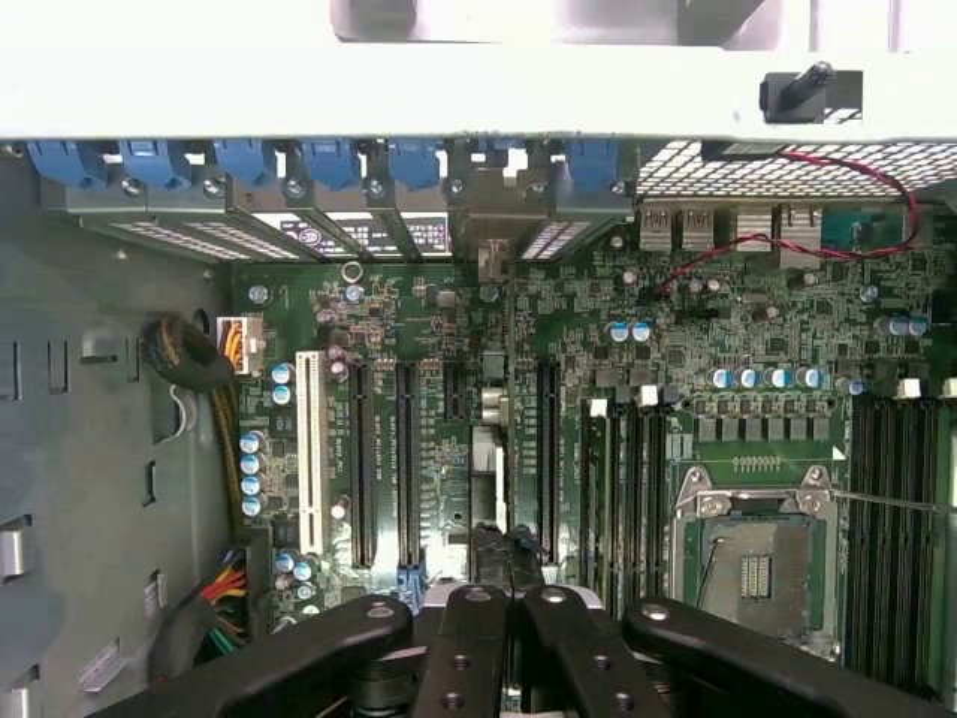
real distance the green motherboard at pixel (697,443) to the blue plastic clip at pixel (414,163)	18.7 centimetres
